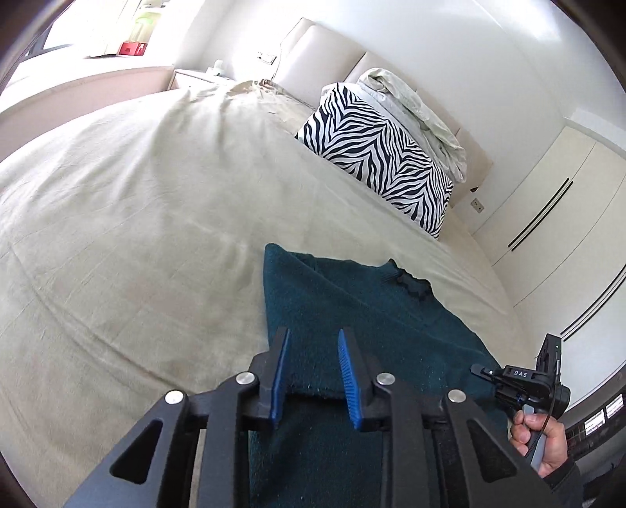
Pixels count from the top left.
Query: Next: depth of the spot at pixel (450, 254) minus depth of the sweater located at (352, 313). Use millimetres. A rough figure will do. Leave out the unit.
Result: 477
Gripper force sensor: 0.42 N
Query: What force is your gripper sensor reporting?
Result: Your gripper force sensor is reporting 0.42 N.
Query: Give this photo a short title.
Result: A dark teal garment laid out on a bed in front of a gripper.
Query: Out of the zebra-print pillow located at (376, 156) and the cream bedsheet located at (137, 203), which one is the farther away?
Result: zebra-print pillow
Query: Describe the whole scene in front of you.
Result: You are over a bed with a cream cover, and a dark teal garment lies between your two black and blue jaws. A zebra-striped pillow and some pale fabric rest by the padded headboard, with white wardrobes to the right. A person's hand holds a black device at the lower right.
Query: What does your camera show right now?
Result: It shows a bedroom with a dark garment on a pale bed, a black-and-white striped pillow near the headboard, and a hand gripping a black device at the right.
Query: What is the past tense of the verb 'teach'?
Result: The past tense of 'teach' is 'taught'.
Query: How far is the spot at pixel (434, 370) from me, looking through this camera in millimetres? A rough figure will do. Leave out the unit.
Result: 287
